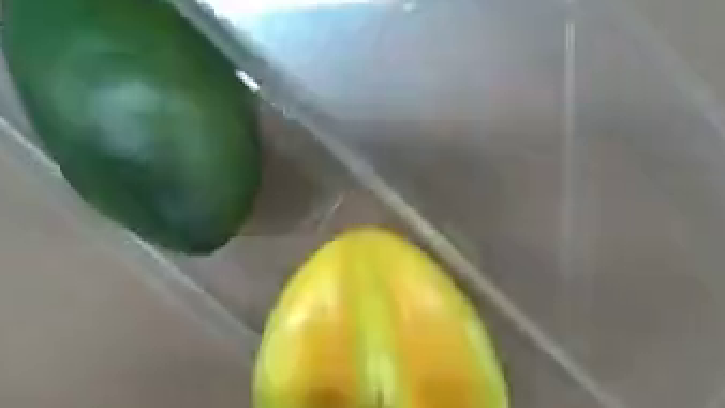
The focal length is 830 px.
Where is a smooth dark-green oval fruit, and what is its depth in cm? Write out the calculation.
Pixel: (129, 102)
Endpoints: (54, 161), (190, 24)
Apparent size = √((190 - 54)² + (161 - 24)²) = 193 px
Actual size ≈ 5.2 cm
Depth = focal length · actual size / apparent size = 830 · 5.2 / 193 = 22.4 cm
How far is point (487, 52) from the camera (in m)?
0.297
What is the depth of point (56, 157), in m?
0.224
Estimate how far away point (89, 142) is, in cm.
21.6
